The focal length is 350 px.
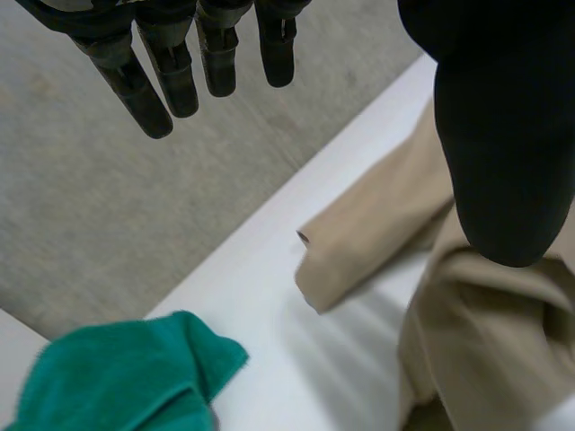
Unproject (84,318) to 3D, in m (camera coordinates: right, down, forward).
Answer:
(-0.377, 0.185, 0.648)

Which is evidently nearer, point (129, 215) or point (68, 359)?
point (68, 359)

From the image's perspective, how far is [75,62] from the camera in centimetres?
57.1

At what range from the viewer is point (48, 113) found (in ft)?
1.872

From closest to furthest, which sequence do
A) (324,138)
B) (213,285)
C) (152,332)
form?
1. (152,332)
2. (213,285)
3. (324,138)

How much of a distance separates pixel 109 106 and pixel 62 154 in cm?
11.3

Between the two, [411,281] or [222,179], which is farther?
[222,179]

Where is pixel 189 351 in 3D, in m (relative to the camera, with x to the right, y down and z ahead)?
(-0.106, 0.142, 0.374)

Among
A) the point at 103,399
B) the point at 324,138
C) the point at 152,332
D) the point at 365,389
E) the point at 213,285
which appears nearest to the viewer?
the point at 365,389

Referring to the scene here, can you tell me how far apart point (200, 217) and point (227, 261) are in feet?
0.422

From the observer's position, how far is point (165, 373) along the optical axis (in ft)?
1.085

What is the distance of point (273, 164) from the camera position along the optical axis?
2.374 ft

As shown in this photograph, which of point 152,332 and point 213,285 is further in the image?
point 213,285

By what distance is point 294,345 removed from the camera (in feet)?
1.079

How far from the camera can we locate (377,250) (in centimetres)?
31.6

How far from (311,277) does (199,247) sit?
1.314 ft

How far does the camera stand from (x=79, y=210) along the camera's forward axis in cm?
61.4

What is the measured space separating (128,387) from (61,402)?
0.057 m

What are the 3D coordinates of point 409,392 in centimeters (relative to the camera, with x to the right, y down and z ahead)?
(7.7, 11.1, 22.3)

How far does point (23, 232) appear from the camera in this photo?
1.938 feet

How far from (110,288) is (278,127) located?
1.471 feet

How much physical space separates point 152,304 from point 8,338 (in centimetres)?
22.4

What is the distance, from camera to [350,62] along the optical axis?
744mm
